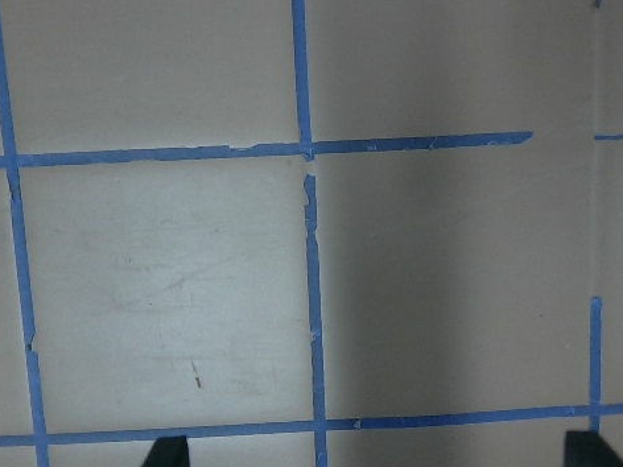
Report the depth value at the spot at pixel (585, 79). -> 19.3 inches
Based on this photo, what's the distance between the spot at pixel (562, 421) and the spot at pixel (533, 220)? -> 7.1 inches
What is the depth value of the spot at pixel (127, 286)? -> 20.2 inches
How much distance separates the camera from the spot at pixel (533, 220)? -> 19.9 inches
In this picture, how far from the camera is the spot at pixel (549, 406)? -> 20.9 inches
